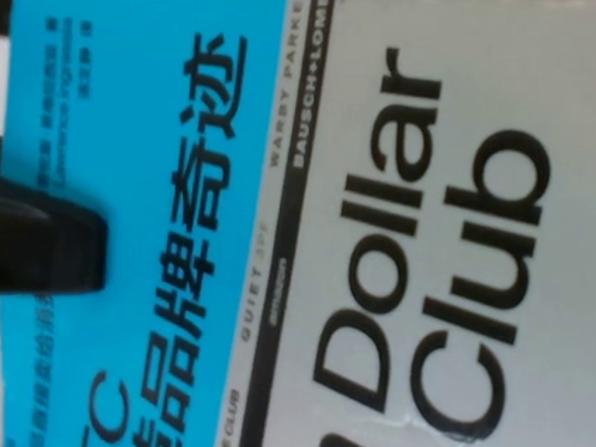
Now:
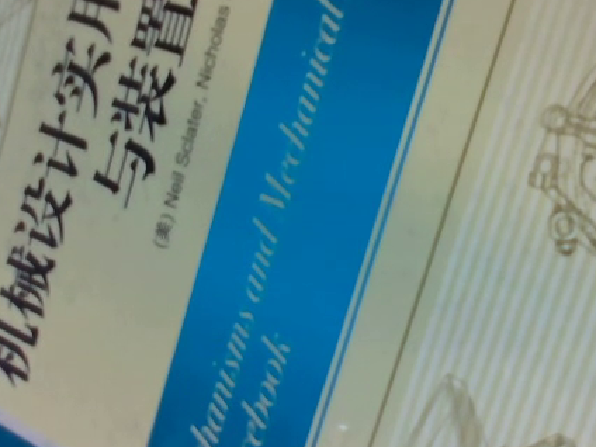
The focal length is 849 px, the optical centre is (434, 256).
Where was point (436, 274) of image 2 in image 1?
out of view
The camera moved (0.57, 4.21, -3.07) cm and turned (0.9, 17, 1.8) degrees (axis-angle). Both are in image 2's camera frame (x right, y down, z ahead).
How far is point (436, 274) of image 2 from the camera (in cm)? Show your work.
Match in image 1: out of view, so can't triangulate
Estimated depth ≈ 18.0 cm
